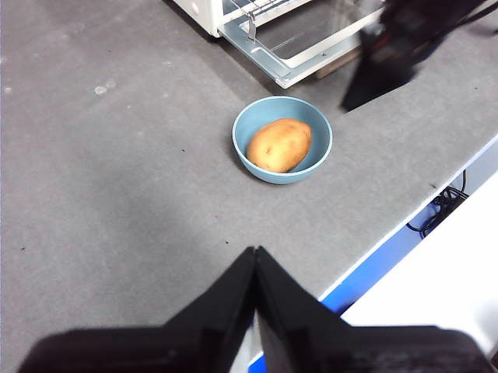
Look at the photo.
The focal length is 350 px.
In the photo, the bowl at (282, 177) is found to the right of the gripper.
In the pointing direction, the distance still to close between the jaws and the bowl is 28.6 centimetres.
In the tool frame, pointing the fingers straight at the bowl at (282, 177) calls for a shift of 3.1 centimetres right and 6.3 centimetres down.
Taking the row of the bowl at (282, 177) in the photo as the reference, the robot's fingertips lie below it.
